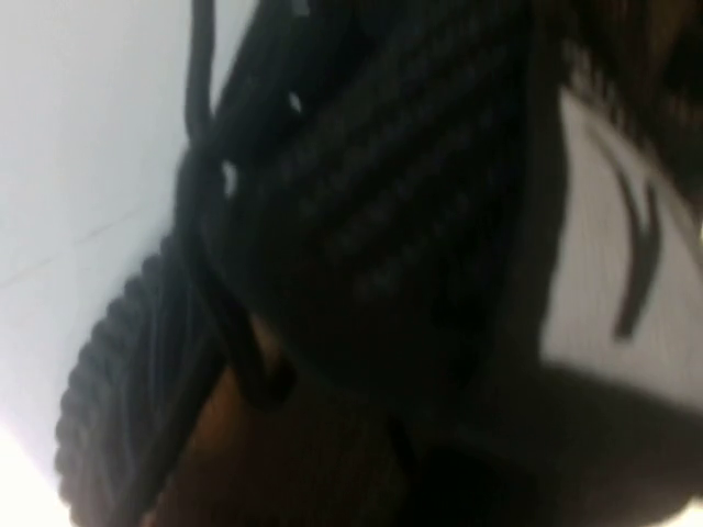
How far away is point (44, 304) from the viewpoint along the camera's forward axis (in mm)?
154

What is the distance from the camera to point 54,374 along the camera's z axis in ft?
0.52

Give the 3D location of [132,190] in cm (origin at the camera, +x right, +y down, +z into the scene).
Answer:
(-4.7, -1.8, 15.0)

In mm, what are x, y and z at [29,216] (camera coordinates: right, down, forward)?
(-69, -12, 147)

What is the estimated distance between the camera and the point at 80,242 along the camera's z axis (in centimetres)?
15.1

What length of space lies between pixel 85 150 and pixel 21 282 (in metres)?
0.03

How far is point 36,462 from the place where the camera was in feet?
0.54

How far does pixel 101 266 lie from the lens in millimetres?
154

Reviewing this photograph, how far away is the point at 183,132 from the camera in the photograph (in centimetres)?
14.8

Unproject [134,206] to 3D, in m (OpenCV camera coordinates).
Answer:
(-0.047, -0.015, 0.151)

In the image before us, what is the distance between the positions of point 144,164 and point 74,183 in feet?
0.05

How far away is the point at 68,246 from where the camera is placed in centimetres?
15.1

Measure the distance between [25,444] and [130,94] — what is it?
0.292ft

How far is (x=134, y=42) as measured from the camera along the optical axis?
0.14 m

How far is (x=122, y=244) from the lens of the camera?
15.3 cm

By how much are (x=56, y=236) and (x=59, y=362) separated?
3.1cm
